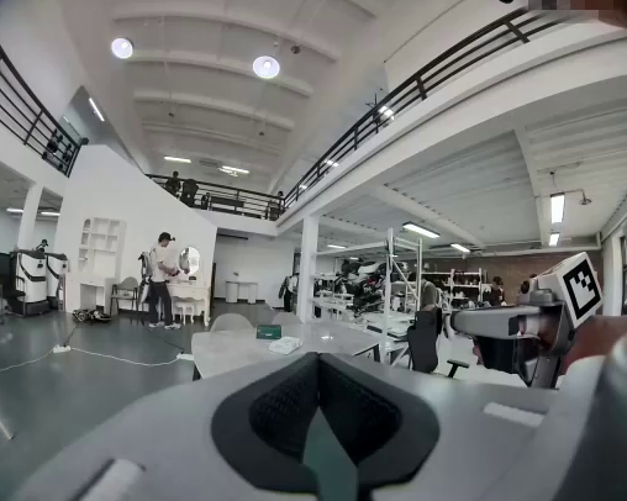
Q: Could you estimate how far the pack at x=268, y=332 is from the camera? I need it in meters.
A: 1.14 m
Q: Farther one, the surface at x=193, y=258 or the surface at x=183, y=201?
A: The surface at x=183, y=201
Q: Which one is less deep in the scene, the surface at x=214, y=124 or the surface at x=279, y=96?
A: The surface at x=279, y=96
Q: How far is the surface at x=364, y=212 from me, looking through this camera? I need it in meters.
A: 4.21 m
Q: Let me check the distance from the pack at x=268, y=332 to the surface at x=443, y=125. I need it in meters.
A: 2.31 m
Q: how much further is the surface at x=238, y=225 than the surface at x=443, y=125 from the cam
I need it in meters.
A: 4.20 m
